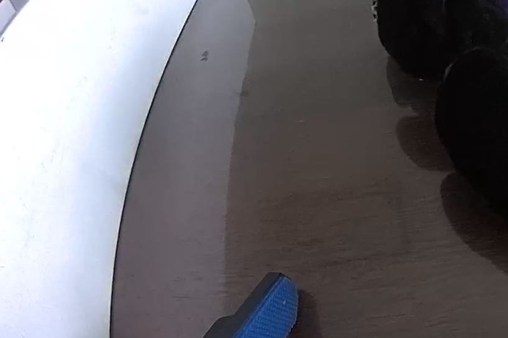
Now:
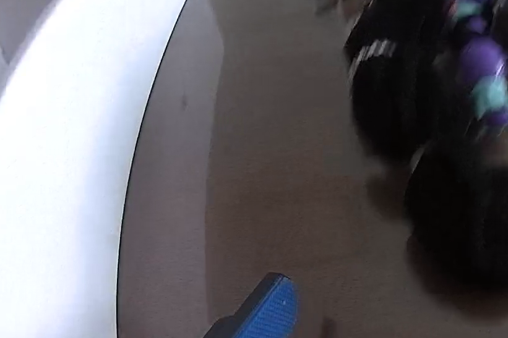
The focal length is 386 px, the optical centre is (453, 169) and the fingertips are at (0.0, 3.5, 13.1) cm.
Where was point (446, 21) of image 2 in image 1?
out of view
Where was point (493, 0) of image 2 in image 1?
out of view
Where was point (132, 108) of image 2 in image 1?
[152, 64]
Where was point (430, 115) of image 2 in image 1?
[461, 33]
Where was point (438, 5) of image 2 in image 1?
out of view
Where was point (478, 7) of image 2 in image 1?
out of view
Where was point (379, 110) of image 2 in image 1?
[407, 33]
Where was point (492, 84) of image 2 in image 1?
out of view
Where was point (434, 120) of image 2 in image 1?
[467, 35]
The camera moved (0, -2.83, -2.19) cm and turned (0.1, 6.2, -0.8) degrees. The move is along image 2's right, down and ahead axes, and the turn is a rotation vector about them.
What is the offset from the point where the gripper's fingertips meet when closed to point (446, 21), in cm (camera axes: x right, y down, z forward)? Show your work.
In image 1: out of view, so can't triangulate
Depth by eye ≈ 20.9 cm
Right of the camera ≈ -0.4 cm
Down from the camera ≈ -8.5 cm
From the fingertips = (right, down, depth) - fingertips = (-0.4, -8.5, 20.9) - (0.0, 3.5, 13.1) = (-0.4, -12.0, 7.8) cm
Is that point where the fingertips would close? no
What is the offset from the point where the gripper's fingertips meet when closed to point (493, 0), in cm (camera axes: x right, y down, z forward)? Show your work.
In image 1: out of view, so can't triangulate
Depth by eye ≈ 21.1 cm
Right of the camera ≈ 2.4 cm
Down from the camera ≈ -10.0 cm
From the fingertips = (right, down, depth) - fingertips = (2.4, -10.0, 21.1) - (0.0, 3.5, 13.1) = (2.4, -13.5, 8.0) cm
Is that point where the fingertips would close? no
